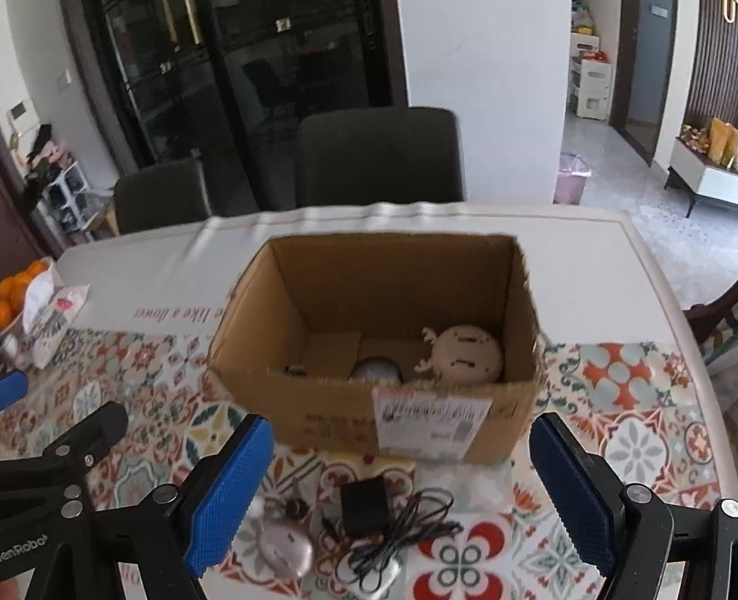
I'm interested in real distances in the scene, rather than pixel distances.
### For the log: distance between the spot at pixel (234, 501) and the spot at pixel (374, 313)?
312 millimeters

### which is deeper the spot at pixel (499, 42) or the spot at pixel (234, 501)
the spot at pixel (499, 42)

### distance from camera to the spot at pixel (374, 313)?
391 millimeters

